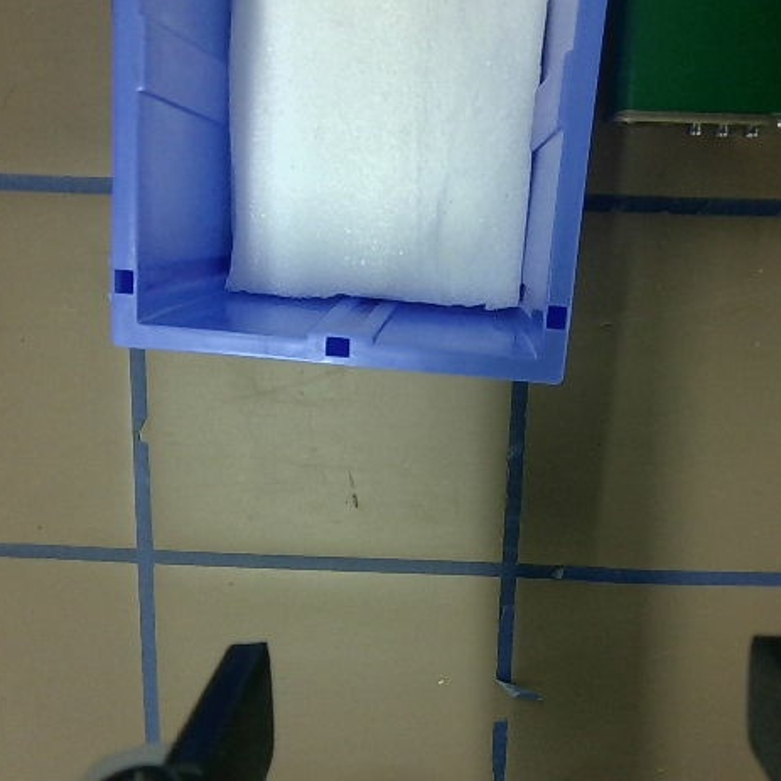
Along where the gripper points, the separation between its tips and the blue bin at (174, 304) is 23.1 centimeters.
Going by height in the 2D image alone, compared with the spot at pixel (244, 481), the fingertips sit lower.
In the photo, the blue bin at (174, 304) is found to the left of the gripper.
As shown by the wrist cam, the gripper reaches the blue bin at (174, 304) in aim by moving up.
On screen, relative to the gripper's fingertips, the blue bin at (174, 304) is higher.
